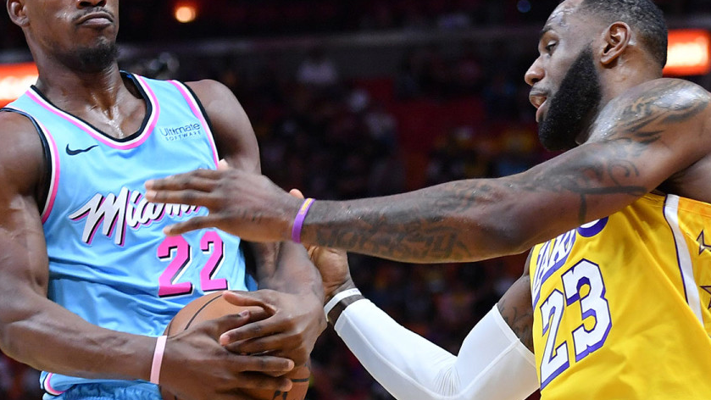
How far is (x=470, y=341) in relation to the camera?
397 cm

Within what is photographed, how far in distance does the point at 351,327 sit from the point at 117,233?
1.09 m

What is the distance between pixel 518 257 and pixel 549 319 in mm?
11171

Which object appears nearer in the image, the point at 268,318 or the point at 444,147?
the point at 268,318

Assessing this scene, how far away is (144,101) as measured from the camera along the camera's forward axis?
375cm

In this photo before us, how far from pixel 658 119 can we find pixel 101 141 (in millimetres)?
1663

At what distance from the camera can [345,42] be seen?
736 inches

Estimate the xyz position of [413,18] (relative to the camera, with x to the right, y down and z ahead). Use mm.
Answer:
(959, -2980, 18697)

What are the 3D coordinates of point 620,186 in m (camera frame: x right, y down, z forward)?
(0.70, -0.03, 3.02)

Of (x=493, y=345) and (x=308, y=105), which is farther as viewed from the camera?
(x=308, y=105)

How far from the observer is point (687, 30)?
51.3ft

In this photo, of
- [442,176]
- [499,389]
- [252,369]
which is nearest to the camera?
[252,369]

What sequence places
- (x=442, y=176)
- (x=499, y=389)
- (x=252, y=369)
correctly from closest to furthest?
1. (x=252, y=369)
2. (x=499, y=389)
3. (x=442, y=176)

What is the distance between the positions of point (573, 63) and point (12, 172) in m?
1.70

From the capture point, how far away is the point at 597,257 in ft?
10.8

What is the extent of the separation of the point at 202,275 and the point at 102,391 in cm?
45

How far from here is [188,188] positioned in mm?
2869

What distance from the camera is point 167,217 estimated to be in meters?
3.51

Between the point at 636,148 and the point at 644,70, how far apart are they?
462 millimetres

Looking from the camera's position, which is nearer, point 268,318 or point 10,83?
point 268,318

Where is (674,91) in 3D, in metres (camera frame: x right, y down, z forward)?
(0.90, -0.31, 3.21)

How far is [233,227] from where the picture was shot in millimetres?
2872

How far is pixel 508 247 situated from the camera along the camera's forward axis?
2.97 meters
